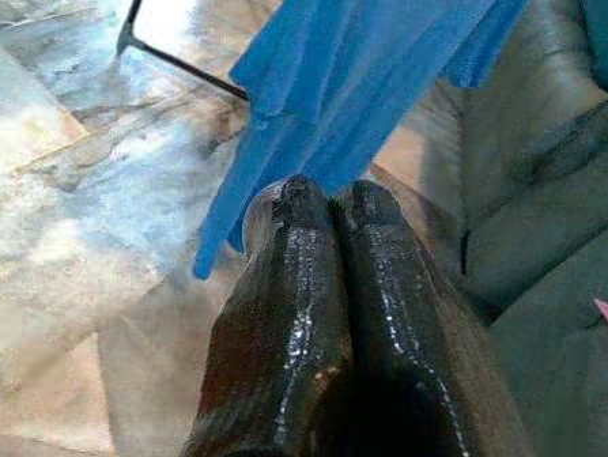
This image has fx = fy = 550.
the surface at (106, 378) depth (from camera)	75.4 centimetres
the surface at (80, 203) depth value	87.2 centimetres
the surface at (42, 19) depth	104.5 centimetres
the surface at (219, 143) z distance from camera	106.6 centimetres
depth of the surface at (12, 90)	92.7 centimetres
